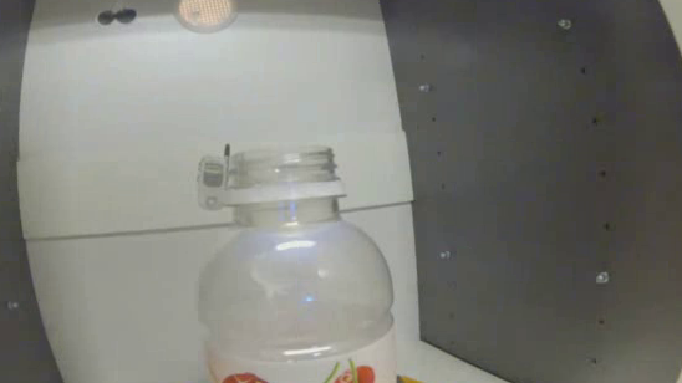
true distance the spot at pixel (517, 52) to the spot at pixel (294, 263): 22.6cm.
the spot at pixel (565, 82) camera depth: 20.6cm.
the spot at pixel (396, 72) distance from the spot at pixel (416, 101): 4.9cm.
viewer distance to the spot at pixel (396, 72): 38.4cm.
